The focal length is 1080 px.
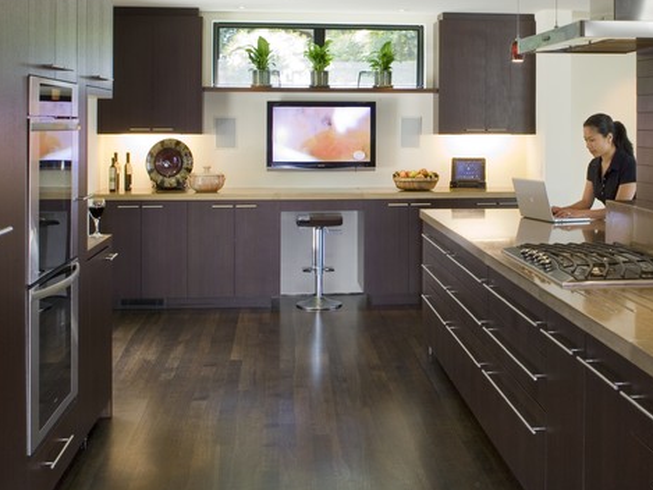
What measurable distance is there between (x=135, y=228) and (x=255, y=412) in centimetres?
354

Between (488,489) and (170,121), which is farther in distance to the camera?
(170,121)

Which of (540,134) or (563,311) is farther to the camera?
(540,134)

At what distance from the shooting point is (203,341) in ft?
24.3

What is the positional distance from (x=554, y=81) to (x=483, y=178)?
1.07 m

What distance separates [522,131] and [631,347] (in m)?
6.72

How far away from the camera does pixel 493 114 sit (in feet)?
30.0

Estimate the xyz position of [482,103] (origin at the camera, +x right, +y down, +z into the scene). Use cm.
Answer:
(133, -120, 911)

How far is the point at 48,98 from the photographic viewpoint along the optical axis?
13.0ft

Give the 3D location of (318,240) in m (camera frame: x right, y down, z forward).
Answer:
(-0.06, -0.04, 8.82)

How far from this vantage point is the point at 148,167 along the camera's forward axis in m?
9.28

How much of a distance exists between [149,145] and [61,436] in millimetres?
5343

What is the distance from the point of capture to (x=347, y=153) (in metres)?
9.49

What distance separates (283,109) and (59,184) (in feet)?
17.5

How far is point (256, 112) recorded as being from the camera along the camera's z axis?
944 cm

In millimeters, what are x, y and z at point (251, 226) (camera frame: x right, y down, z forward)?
(-599, -151, 8724)

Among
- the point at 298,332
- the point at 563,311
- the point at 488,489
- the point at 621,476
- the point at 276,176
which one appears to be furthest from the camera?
the point at 276,176

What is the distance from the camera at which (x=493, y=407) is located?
14.9 feet

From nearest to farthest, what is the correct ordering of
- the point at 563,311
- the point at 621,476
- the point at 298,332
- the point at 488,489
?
the point at 621,476 < the point at 563,311 < the point at 488,489 < the point at 298,332

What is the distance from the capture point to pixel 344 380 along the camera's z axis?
6143 millimetres

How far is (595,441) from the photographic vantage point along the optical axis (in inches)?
118

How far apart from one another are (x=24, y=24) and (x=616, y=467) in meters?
2.34
